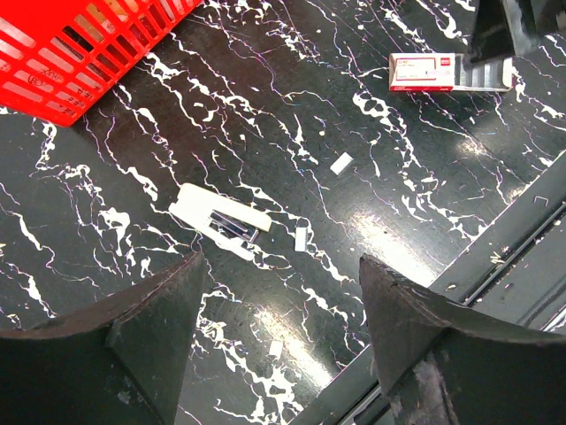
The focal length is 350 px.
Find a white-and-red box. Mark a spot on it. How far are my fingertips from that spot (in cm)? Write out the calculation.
Where the fingertips would meet: at (279, 260), depth ≈ 14.9 cm
White-and-red box: at (413, 71), depth ≈ 37.5 cm
Ahead = object depth − fingertip depth = 37.5 − 14.9 = 22.6 cm
Right of the fingertips ≈ 14.4 cm
Down from the fingertips ≈ -17.8 cm
Distance = √(ahead² + right² + down²) = √(22.6² + 14.4² + (-17.8)²) = 32.2 cm
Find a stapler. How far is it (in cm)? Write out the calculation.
Position in the image: (231, 223)
Edges: (178, 198), (256, 237)
Size in the image = √((256 − 178)² + (237 − 198)²) = 87 px
True size ≈ 9.2 cm
Distance from the camera = focal length × true size / size in the image = 350 × 9.2 / 87 = 37.0 cm
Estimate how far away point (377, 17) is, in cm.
39.9
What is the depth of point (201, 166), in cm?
39.5
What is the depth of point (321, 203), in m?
0.377
